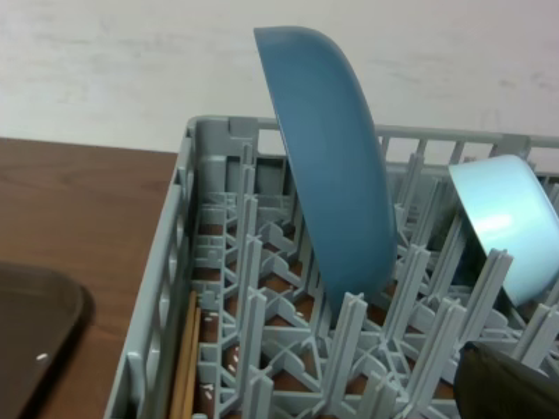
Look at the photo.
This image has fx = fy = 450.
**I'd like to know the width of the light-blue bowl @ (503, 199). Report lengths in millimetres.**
about 56 mm

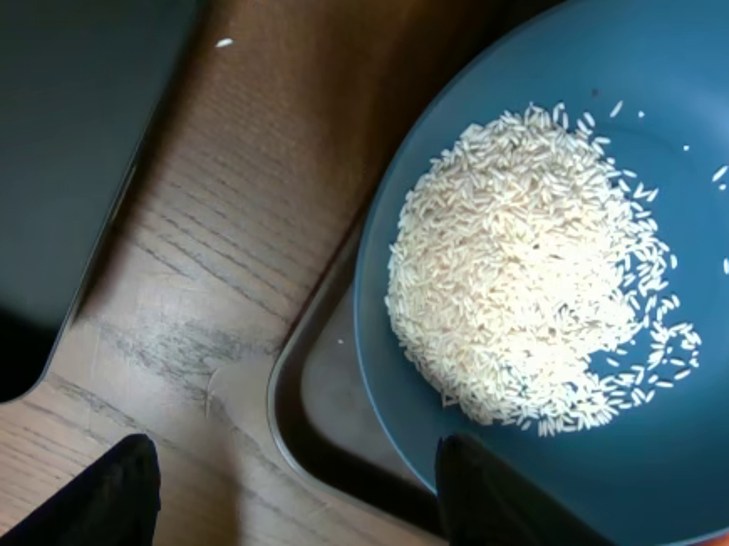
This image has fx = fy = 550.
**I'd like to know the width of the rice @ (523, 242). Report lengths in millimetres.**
about 107 mm

